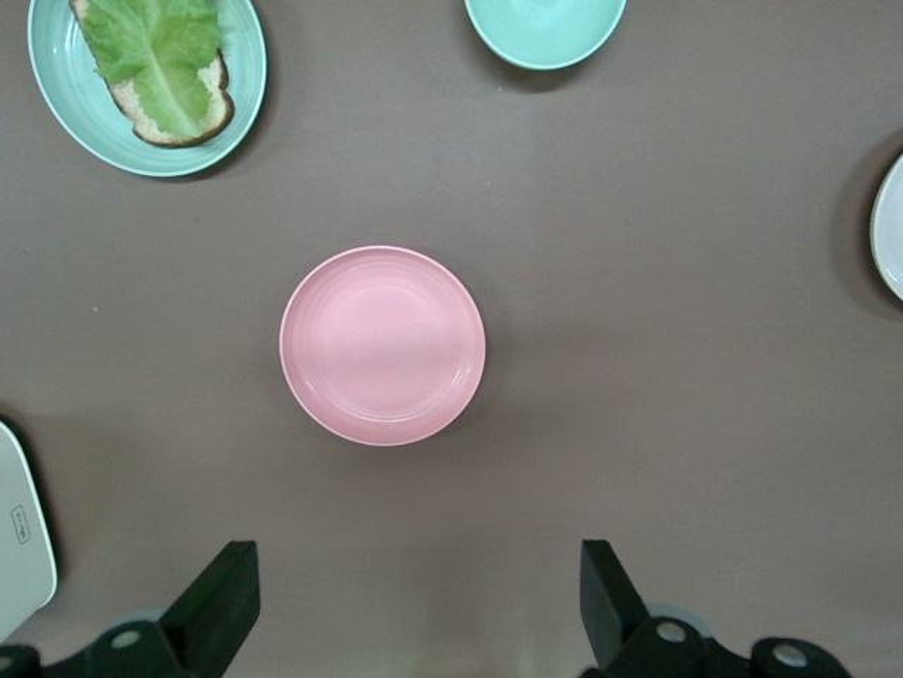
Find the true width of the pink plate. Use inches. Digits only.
8
